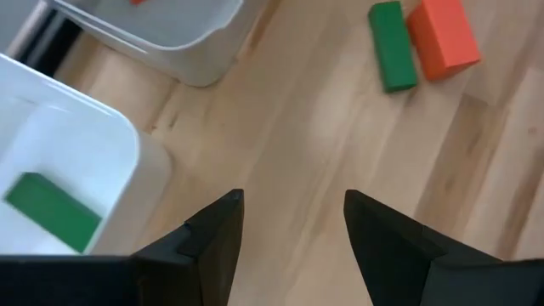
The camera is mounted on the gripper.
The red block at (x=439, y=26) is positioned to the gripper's right.
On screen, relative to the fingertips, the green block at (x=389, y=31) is higher.
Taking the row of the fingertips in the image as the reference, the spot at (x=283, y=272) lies below it.
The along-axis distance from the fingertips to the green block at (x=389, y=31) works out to 15.1 cm.
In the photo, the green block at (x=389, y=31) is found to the right of the gripper.
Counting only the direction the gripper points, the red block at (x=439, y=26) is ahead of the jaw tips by 13.7 cm.
